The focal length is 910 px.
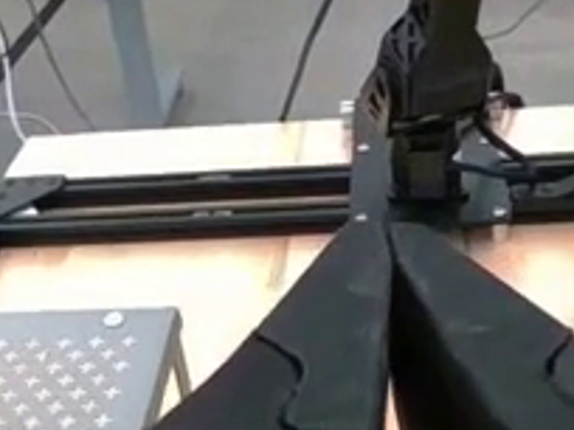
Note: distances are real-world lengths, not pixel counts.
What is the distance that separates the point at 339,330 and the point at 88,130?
2.699 m

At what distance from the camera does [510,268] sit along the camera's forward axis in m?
0.685

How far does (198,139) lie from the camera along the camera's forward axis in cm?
88.7

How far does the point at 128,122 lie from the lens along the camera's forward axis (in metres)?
2.701

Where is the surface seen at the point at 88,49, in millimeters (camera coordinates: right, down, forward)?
(-690, -581, 3147)

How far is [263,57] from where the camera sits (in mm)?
2960

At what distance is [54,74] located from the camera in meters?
3.015

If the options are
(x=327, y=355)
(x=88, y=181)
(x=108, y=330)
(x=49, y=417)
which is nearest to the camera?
(x=327, y=355)

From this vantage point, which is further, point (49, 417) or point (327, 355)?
point (49, 417)

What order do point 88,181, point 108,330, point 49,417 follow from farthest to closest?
point 88,181 → point 108,330 → point 49,417

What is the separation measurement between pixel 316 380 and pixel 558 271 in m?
0.640

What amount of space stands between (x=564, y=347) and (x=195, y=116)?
2.639 m

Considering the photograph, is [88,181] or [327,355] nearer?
[327,355]

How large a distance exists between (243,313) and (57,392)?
27.1 cm

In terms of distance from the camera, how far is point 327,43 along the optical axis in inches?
118.51

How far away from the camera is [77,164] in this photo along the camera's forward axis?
2.874 ft

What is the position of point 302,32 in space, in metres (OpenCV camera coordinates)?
(0.054, -0.633, 3.099)

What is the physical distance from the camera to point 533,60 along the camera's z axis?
2.798m

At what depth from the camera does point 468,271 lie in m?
0.091

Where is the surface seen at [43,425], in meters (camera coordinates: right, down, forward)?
(-0.103, 0.088, 0.401)

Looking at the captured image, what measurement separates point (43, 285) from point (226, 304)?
15.2cm

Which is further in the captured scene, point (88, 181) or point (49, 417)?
point (88, 181)
